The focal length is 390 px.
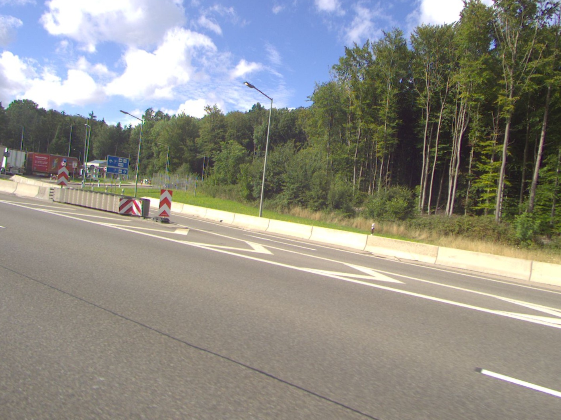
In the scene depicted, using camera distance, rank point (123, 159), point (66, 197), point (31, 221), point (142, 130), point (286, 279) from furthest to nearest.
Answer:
point (123, 159), point (142, 130), point (66, 197), point (31, 221), point (286, 279)

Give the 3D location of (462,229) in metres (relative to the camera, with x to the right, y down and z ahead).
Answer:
(14.41, 1.48, 30.03)

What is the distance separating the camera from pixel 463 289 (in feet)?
32.5

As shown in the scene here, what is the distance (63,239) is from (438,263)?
13380mm

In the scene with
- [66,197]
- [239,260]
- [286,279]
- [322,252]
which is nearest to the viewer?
[286,279]

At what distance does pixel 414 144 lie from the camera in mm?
75294

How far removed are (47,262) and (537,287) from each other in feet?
46.5

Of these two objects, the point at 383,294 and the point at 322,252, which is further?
the point at 322,252

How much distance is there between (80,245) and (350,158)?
198 ft

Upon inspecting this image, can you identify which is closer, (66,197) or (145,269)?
(145,269)

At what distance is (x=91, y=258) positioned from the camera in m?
8.09

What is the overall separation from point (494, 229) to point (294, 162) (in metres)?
20.4

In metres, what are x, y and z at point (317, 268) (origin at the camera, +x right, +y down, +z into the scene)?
(1.02, 1.52, 10.48)

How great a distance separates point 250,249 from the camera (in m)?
13.0

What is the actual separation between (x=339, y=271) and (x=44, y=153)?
7276cm

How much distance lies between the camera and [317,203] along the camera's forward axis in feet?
132

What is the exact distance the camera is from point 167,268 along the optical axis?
8.04 metres

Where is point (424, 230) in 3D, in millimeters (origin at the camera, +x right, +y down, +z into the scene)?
(11877, 1669, 31583)

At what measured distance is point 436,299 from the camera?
8.18m

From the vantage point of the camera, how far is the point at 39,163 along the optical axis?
6933 cm

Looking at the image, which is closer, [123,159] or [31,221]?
[31,221]

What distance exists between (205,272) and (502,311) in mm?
6112

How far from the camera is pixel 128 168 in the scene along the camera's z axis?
1978 inches
